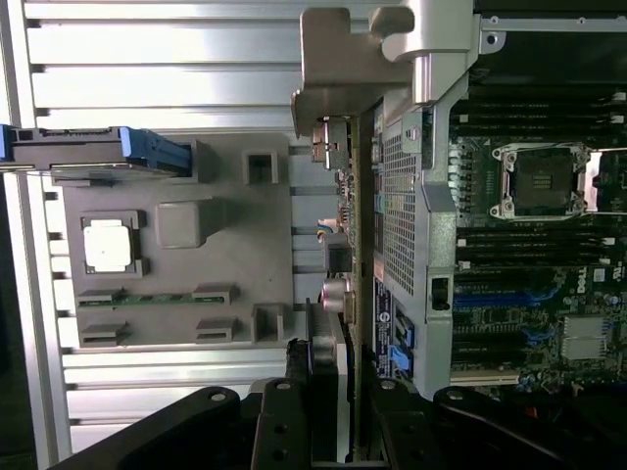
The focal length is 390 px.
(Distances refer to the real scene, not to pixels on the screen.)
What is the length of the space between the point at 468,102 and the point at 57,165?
33.3 centimetres

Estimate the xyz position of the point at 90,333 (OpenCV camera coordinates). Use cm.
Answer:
(-21.2, 9.0, 36.4)

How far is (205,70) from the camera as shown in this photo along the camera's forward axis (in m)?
0.367

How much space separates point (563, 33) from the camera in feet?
0.716

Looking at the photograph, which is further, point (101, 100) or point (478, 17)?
point (101, 100)

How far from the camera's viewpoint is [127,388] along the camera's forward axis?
40.2 centimetres

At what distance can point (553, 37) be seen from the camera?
22.4 cm

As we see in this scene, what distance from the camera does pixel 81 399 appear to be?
15.86 inches

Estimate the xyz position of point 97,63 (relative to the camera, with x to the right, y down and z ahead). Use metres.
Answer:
(-0.205, -0.168, 0.364)

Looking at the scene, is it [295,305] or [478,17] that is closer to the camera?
[478,17]

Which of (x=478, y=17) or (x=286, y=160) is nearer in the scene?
(x=478, y=17)

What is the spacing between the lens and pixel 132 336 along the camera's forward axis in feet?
1.271

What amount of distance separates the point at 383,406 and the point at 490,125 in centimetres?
34.1

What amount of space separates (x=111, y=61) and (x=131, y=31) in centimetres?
3.4

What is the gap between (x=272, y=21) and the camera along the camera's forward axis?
1.192 ft

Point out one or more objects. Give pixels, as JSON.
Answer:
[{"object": "gpu", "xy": [345, 245]}]

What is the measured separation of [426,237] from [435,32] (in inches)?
4.47

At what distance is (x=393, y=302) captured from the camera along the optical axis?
380mm
